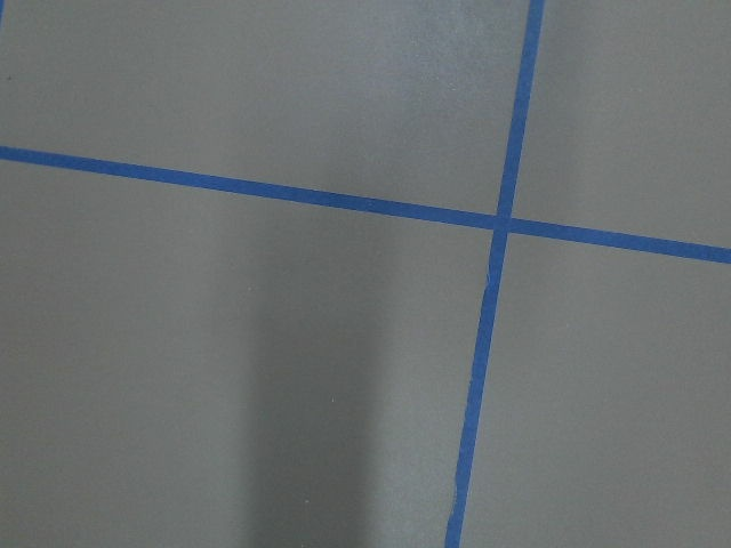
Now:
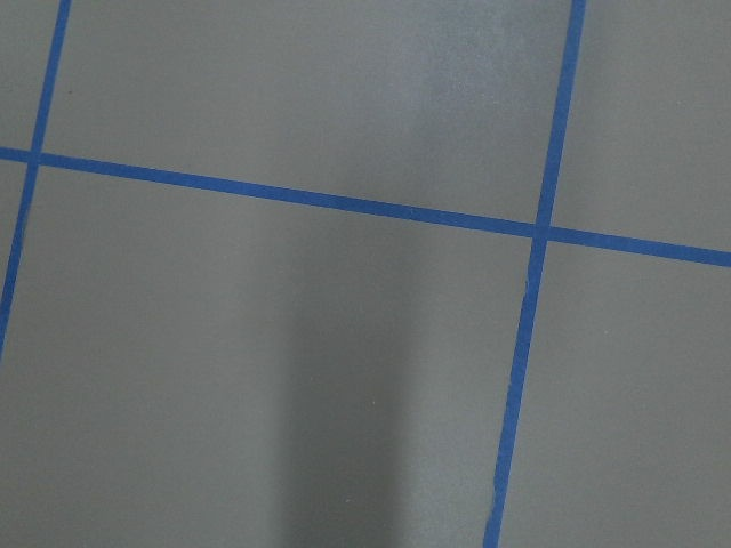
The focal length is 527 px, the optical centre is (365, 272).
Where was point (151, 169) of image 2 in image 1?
[97, 160]
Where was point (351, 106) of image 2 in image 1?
[306, 94]
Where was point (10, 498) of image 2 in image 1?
out of view
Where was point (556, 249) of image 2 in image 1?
[518, 241]
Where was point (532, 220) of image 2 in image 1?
[493, 212]
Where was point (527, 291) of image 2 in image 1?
[488, 284]
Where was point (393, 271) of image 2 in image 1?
[352, 265]
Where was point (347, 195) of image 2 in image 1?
[304, 187]
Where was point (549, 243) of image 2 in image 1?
[511, 235]
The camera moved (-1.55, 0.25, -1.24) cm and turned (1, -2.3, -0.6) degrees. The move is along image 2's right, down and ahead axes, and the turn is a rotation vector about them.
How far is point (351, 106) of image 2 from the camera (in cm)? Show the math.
Match in image 1: (306, 94)
Lens distortion: small
With the camera's turn undone = (306, 94) rotated by (-1, 2.3, 0.6) degrees = (329, 104)
Parallax in x = 329 − 351 = -22 px
Pixels from centre = 329 − 365 = -36 px
Depth = (focal length × move right − pixels from centre × move ahead) / parallax = (527 × (-1.55) − (-36) × (-1.24)) / (-22) = (-816.85 − 44.64) / (-22) = -861.49 / (-22) = 39.2 cm
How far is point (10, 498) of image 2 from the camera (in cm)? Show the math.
Match in image 1: out of view, so can't triangulate
Estimated depth ≈ 42.3 cm
